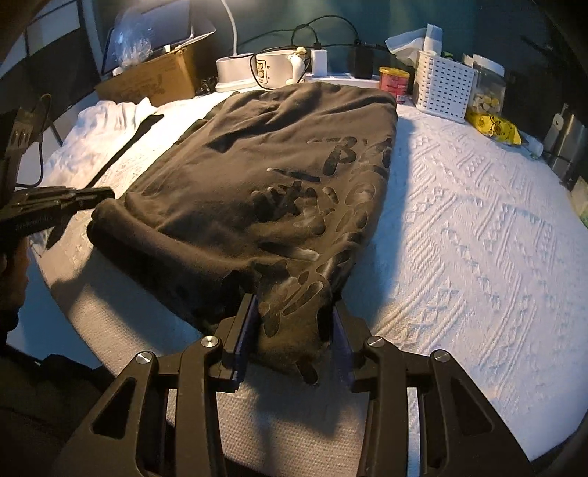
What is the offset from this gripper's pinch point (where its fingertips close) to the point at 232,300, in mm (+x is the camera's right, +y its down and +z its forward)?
(-34, -2, -6)

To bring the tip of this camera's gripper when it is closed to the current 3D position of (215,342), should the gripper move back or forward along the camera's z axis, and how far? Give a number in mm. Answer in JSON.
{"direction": "back", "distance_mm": 54}

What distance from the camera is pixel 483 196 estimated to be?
175 mm

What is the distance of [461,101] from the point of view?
0.251m

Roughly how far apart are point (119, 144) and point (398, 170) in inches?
16.64

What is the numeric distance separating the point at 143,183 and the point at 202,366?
0.224m

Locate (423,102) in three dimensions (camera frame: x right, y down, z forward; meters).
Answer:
(0.231, -0.239, 0.289)

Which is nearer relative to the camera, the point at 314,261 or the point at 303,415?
the point at 303,415

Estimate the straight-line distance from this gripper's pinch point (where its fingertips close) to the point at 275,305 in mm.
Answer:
14

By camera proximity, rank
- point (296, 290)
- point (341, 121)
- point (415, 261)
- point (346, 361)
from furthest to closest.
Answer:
point (341, 121) → point (415, 261) → point (296, 290) → point (346, 361)

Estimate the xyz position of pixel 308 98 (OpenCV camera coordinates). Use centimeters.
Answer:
(2.4, -18.4, 25.5)

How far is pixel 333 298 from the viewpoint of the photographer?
0.355ft

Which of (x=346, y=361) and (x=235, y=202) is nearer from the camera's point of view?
(x=346, y=361)

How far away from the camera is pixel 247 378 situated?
0.109 m

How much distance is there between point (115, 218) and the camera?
0.138 meters

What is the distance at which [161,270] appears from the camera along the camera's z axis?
0.128 metres

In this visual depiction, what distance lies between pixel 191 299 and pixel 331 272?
8.2 centimetres

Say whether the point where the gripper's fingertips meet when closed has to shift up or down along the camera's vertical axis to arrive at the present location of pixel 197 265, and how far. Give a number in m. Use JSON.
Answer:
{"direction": "up", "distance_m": 0.022}

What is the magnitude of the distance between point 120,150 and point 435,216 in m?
0.453

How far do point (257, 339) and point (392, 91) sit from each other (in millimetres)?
426

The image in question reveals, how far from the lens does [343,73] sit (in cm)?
37.3

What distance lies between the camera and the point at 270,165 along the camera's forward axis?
7.12 inches

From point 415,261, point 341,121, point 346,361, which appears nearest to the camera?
point 346,361

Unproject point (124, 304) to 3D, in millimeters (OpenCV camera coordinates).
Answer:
(-128, 50, 137)

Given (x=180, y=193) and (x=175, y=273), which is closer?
(x=175, y=273)

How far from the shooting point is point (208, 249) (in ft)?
0.455

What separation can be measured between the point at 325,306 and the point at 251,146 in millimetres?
165
